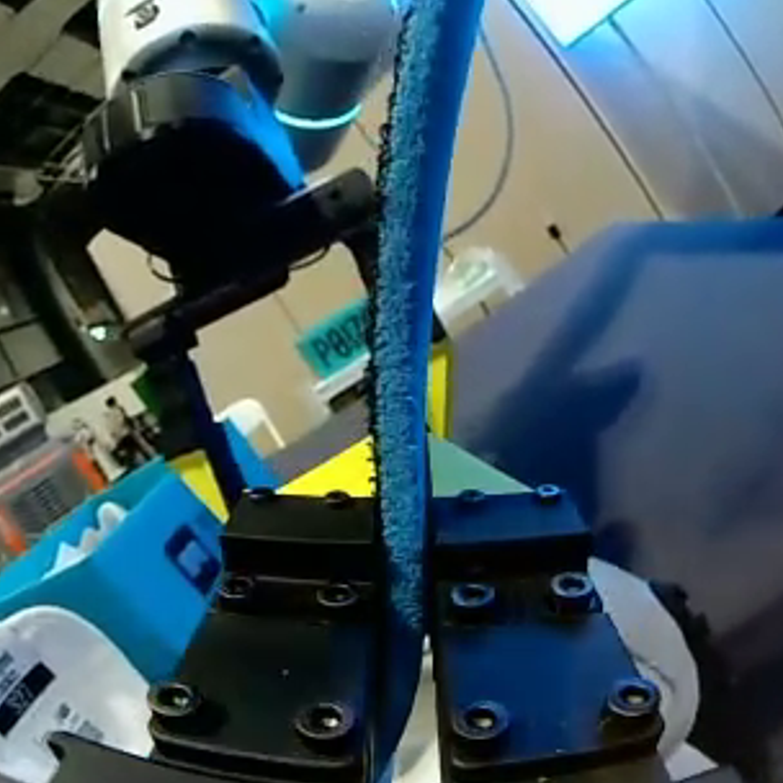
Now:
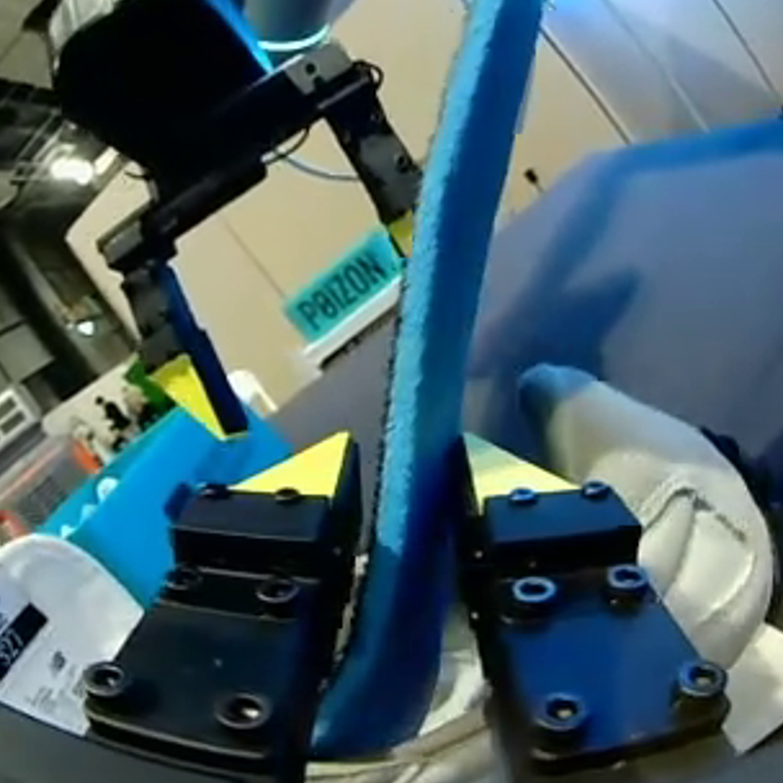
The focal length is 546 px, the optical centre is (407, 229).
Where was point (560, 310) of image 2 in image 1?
[566, 393]
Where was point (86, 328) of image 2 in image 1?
[98, 333]
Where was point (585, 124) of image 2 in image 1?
[611, 179]
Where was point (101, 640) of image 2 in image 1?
[106, 693]
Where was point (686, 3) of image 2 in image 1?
[719, 65]
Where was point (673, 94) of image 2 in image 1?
[699, 154]
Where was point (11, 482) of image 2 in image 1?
[8, 479]
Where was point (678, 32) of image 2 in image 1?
[710, 93]
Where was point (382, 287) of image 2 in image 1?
hidden
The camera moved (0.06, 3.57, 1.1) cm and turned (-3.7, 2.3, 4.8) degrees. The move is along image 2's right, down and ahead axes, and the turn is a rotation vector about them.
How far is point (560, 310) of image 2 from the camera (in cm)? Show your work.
In image 1: (566, 393)
Lens distortion: too large to triangulate
Estimated depth ≈ 46.8 cm
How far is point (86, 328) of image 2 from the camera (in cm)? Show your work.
In image 1: (98, 333)
Lens distortion: too large to triangulate
Estimated depth ≈ 675.9 cm
